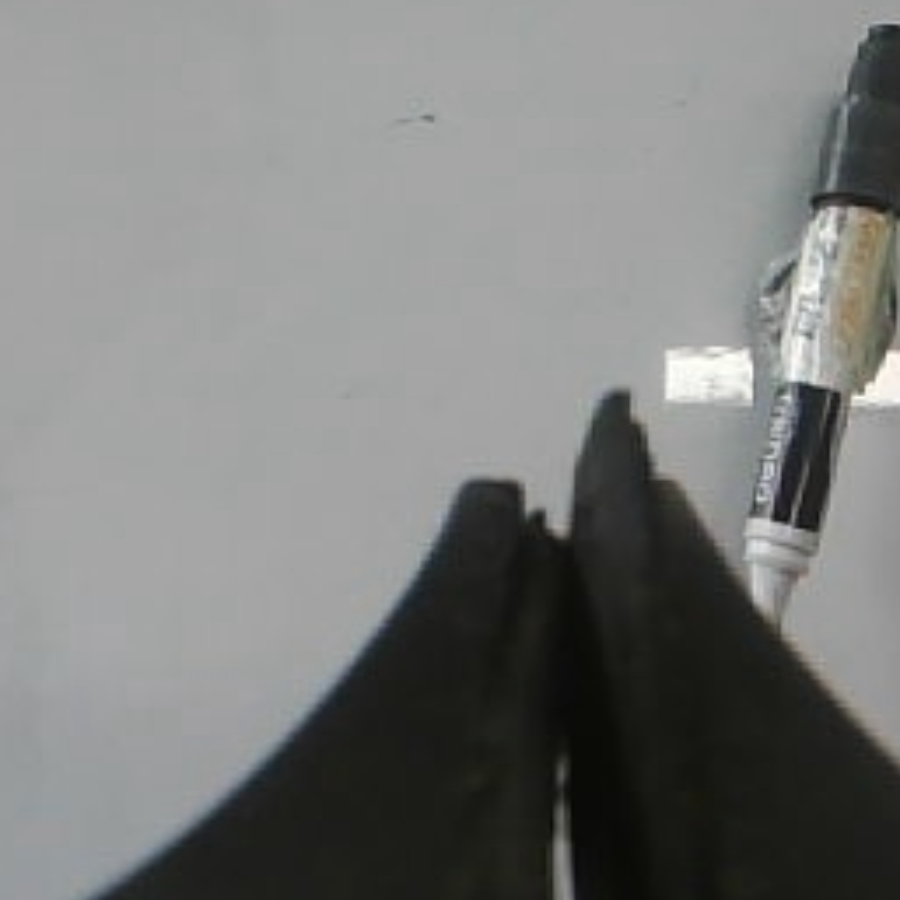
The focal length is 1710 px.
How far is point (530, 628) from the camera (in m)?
0.105
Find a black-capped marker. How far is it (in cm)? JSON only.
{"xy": [838, 306], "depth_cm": 34.7}
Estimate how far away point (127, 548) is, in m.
0.361
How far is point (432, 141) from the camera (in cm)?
37.7
